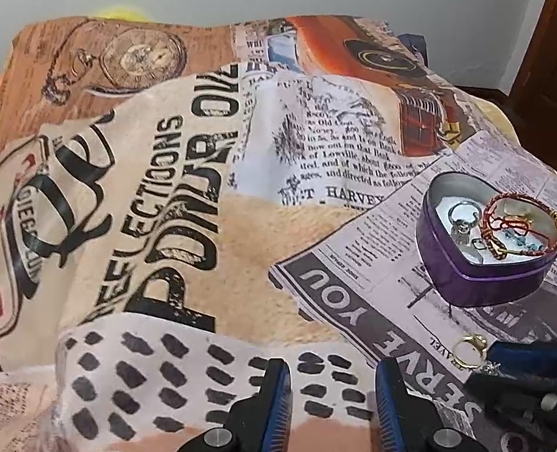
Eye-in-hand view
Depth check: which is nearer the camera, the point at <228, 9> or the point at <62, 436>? The point at <62, 436>.
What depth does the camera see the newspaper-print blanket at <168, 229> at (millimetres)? Approx. 181 mm.
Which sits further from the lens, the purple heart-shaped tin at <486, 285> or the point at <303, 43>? The point at <303, 43>.
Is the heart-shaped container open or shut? It is open, with its contents visible.
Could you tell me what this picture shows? A gripper is held over a surface covered in fabric printed with vintage lettering and pictures, with a small container of jewelry and a loose ring on the right.
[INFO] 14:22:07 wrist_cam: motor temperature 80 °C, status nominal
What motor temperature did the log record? The log recorded a motor temperature of 80 °C.
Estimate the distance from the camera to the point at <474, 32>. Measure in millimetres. Approx. 1519 mm.
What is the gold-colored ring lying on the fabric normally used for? It is normally worn on a finger as jewelry.
